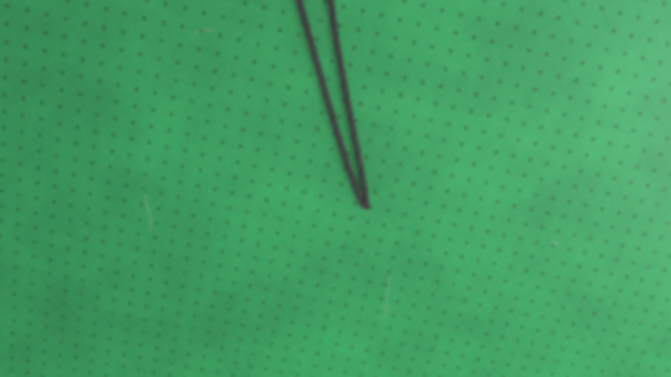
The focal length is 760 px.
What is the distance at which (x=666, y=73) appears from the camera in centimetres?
35.6

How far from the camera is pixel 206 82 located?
1.229ft

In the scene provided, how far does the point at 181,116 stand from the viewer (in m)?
0.383

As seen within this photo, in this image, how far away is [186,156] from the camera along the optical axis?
0.393 meters

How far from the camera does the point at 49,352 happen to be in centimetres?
45.3

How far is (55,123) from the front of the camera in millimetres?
390

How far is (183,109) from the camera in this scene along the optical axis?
38.2 centimetres

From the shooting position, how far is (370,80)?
0.368m
